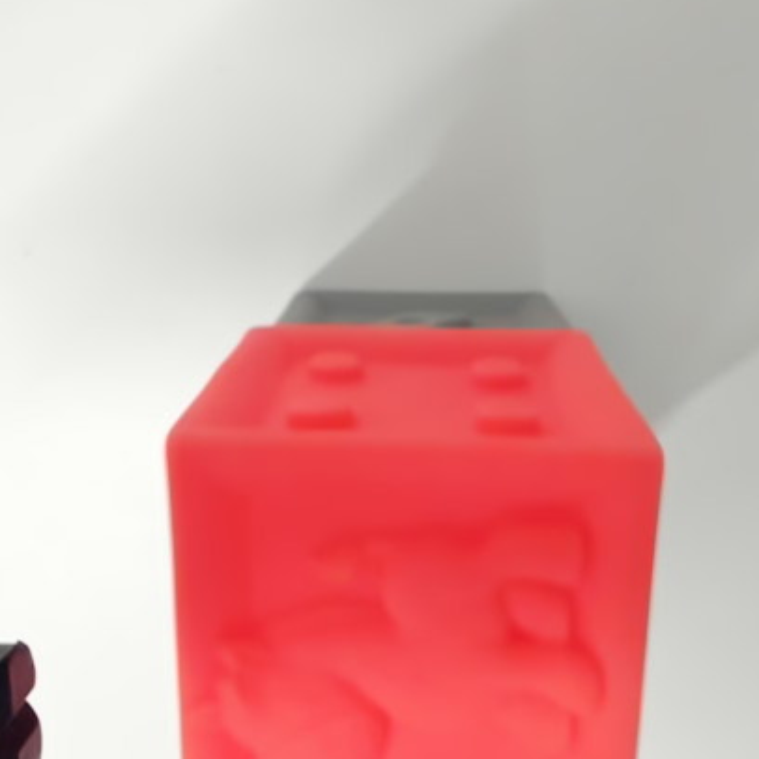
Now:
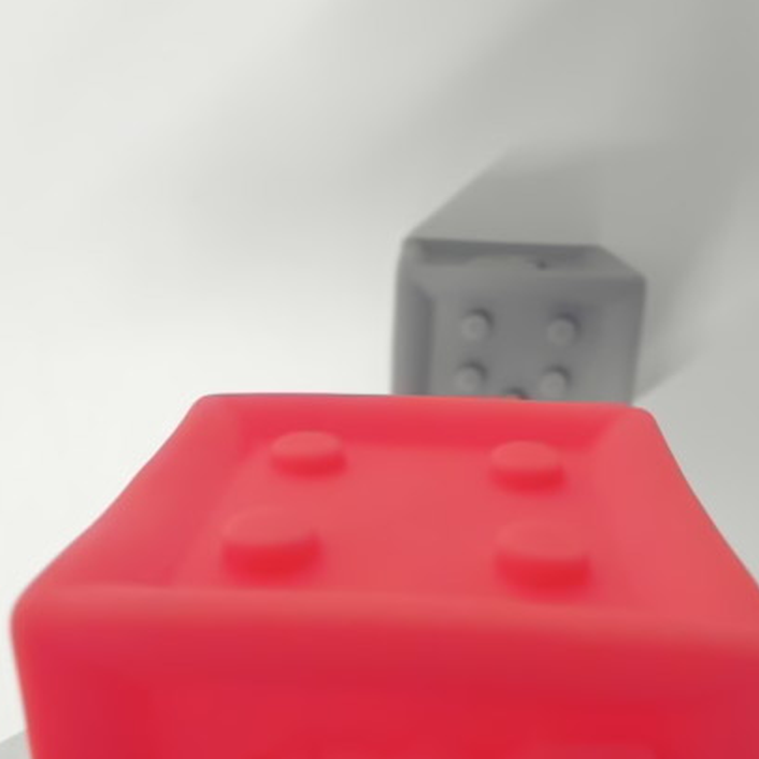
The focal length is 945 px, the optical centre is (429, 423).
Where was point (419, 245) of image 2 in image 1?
[313, 298]
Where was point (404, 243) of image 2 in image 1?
[296, 297]
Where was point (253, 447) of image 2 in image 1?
moved
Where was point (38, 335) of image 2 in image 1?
out of view
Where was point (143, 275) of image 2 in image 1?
out of view
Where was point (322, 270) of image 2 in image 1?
[196, 335]
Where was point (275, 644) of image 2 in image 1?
moved
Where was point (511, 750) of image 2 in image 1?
moved
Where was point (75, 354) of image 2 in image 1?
out of view
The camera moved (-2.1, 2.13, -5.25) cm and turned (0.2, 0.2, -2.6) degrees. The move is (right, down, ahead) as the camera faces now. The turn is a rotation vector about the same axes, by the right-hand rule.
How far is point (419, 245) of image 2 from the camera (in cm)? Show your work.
Match in image 1: (313, 298)
Lens distortion: small
Without the rotation = (313, 298) rotated by (-0.2, -0.2, 2.6) degrees = (315, 296)
Disparity in x = 315 - 419 = -104 px
Pixels from centre = 315 - 429 = -114 px
Depth = (focal length × move right - pixels from centre × move ahead) / disparity = (945 × (-2.1) - (-114) × (-5.25)) / (-104) = (-1984.5 - 598.5) / (-104) = -2583 / (-104) = 24.8 cm
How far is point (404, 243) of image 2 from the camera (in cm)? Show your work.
Match in image 1: (296, 297)
Lens distortion: small
Without the rotation = (296, 297) rotated by (-0.2, -0.2, 2.6) degrees = (298, 294)
Disparity in x = 298 - 404 = -106 px
Pixels from centre = 298 - 429 = -131 px
Depth = (focal length × move right - pixels from centre × move ahead) / disparity = (945 × (-2.1) - (-131) × (-5.25)) / (-106) = (-1984.5 - 687.75) / (-106) = -2672.25 / (-106) = 25.2 cm
